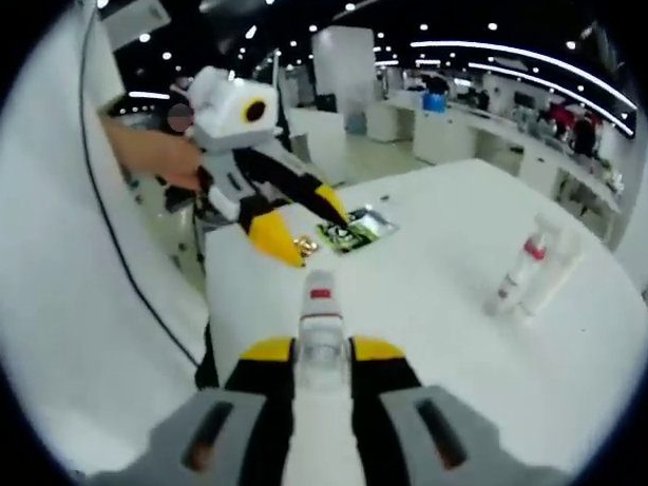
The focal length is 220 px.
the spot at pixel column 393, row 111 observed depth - 3.03 m
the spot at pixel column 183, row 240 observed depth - 1.72 m
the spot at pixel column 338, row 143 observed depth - 1.99 m
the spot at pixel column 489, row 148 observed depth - 2.20 m
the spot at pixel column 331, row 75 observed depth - 3.52 m
